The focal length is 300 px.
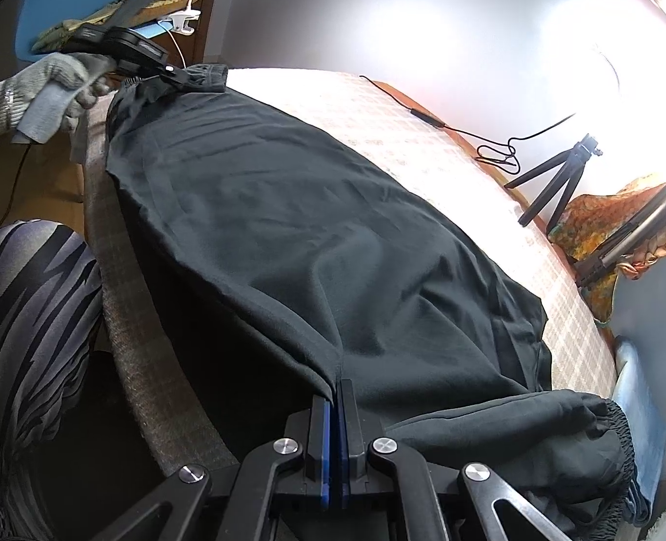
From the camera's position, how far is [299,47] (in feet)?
2.619

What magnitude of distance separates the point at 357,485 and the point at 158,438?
5.33 inches

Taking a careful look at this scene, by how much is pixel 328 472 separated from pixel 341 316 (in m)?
0.119

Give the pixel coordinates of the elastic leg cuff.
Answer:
(616,428)

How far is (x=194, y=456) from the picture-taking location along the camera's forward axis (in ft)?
0.435

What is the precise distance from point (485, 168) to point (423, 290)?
0.383 m

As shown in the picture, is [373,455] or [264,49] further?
[264,49]

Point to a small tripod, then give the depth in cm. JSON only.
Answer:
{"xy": [558, 179], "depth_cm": 35.3}

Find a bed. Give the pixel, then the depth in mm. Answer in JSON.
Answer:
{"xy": [445, 164], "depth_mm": 412}

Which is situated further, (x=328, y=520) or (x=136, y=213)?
(x=136, y=213)

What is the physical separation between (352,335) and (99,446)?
19.5 cm

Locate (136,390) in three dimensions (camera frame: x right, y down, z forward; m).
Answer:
(-0.117, 0.068, 0.142)

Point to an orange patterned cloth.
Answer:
(616, 213)

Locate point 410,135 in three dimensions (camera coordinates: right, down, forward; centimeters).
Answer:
(12.1, -21.4, 43.2)

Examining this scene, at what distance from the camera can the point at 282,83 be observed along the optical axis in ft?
1.412

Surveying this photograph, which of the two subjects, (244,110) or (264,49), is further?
(264,49)

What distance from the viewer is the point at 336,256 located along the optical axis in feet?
0.666

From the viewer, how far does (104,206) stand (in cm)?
20.0

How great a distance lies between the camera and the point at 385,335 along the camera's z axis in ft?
0.604

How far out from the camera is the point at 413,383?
0.164 meters

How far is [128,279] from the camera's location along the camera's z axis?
17.5cm

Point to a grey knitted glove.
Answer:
(28, 89)

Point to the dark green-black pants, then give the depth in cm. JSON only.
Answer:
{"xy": [323, 242], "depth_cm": 20.9}
